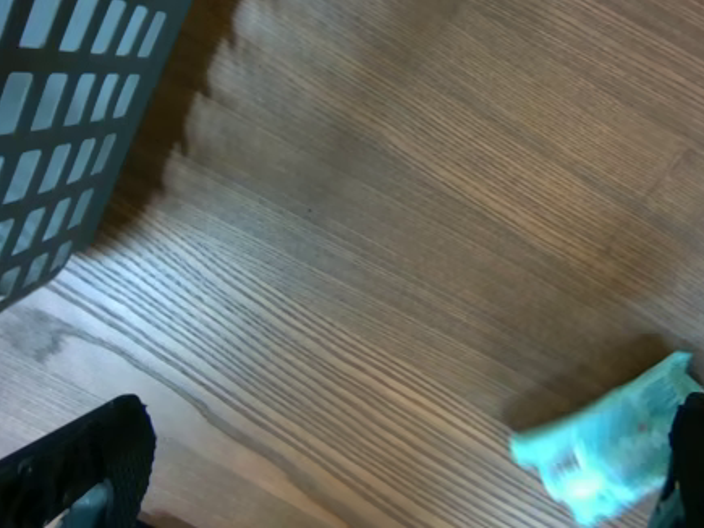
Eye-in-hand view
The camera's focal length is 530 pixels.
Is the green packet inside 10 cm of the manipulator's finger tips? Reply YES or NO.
NO
